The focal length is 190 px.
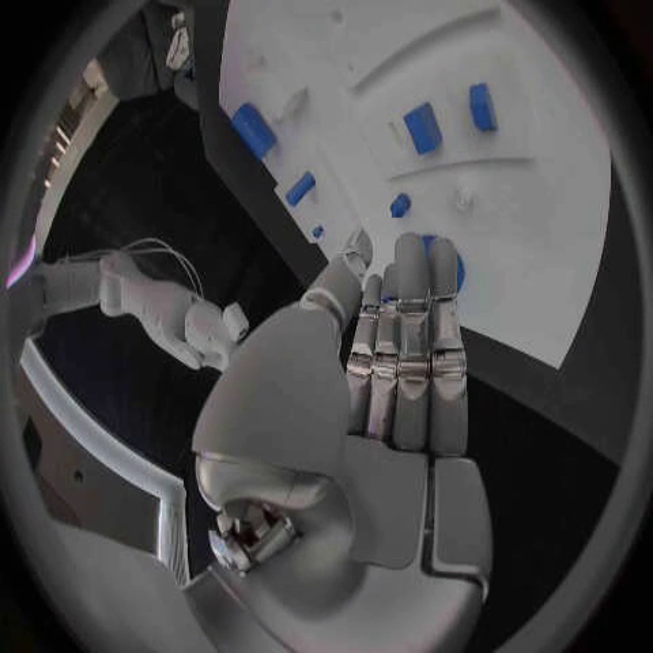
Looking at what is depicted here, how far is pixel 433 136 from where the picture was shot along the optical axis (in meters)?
0.082

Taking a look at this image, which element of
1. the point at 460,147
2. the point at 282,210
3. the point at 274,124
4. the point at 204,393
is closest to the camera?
the point at 460,147

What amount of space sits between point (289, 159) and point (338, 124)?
0.115 m

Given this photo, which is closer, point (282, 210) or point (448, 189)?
point (448, 189)

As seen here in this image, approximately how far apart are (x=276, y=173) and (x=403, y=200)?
23.1 centimetres

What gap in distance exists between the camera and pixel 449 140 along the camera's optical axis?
0.088 m

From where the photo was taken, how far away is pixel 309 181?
0.688ft

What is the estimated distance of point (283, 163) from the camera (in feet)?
0.784

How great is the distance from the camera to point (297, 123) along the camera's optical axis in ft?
0.526

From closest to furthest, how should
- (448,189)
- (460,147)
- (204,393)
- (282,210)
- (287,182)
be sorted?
(460,147)
(448,189)
(287,182)
(282,210)
(204,393)

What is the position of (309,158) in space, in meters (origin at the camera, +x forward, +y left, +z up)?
(0.197, 0.027, 0.170)

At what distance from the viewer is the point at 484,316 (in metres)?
0.172

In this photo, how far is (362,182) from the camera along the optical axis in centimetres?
17.9

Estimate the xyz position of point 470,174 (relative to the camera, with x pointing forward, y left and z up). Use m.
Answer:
(0.096, -0.102, 0.090)

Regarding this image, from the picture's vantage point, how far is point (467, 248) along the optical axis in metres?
0.141

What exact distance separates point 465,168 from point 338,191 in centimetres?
15.5

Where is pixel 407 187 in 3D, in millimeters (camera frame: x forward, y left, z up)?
(147, -72, 105)

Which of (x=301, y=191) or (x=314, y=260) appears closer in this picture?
(x=301, y=191)

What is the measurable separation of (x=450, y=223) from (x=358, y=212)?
0.119 metres

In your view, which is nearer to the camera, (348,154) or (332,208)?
(348,154)

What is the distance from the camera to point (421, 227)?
0.173 metres

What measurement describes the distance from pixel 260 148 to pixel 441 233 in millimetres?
241
